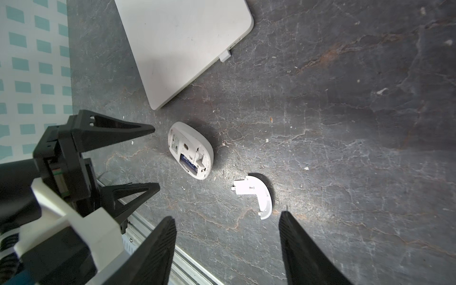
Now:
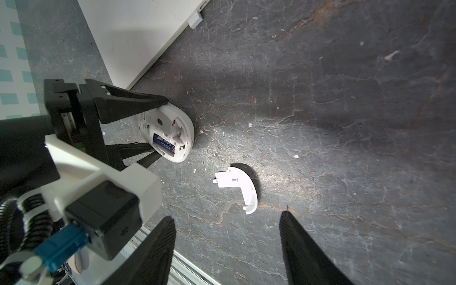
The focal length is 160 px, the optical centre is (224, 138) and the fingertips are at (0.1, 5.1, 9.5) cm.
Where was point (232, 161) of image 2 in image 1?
[249, 171]
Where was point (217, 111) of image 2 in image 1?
[239, 128]
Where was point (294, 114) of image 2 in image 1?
[304, 132]
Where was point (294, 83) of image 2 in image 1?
[305, 108]
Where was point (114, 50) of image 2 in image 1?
[154, 73]
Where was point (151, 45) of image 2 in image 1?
[186, 71]
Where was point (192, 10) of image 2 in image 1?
[224, 49]
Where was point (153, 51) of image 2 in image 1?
[187, 76]
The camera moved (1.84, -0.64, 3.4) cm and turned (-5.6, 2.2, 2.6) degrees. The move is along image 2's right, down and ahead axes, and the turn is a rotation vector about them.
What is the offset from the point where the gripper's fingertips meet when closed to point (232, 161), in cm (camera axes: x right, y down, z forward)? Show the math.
In image 1: (249, 171)
Lens distortion: small
Without the rotation = (249, 171) rotated by (5.6, -2.2, -2.6) degrees = (244, 154)
Disparity in x = 244 - 232 = 12 px
Pixels from centre = 244 - 224 = 20 px
Depth = (focal length * move right - pixels from centre * move ahead) / disparity = (160 * 1.84 - 20 * 3.4) / 12 = (294.4 - 68) / 12 = 226.4 / 12 = 18.9 cm
Right of the camera = (x - centre x) * depth / focal length = (232 - 224) * 18.9 / 160 = 0.9 cm
Down from the camera = (y - centre y) * depth / focal length = (161 - 138) * 18.9 / 160 = 2.7 cm
From the fingertips = (right, down, depth) - fingertips = (0.9, 2.7, 18.9) - (0.1, 5.1, 9.5) = (0.8, -2.4, 9.4) cm
If I closed now, would that point be between the fingertips? no
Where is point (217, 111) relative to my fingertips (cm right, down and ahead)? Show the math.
In image 1: (239, 128)
Lens distortion: small
Without the rotation = (239, 128) rotated by (5.6, -2.2, -2.6) degrees = (232, 112)
Disparity in x = 232 - 217 = 15 px
Pixels from centre = 232 - 224 = 8 px
Depth = (focal length * move right - pixels from centre * move ahead) / disparity = (160 * 1.84 - 8 * 3.4) / 15 = (294.4 - 27.2) / 15 = 267.2 / 15 = 17.8 cm
Right of the camera ~ -0.7 cm
Down from the camera ~ -2.7 cm
From the fingertips = (right, down, depth) - fingertips = (-0.7, -2.7, 17.8) - (0.1, 5.1, 9.5) = (-0.8, -7.8, 8.3) cm
If I closed now, would that point be between the fingertips? no
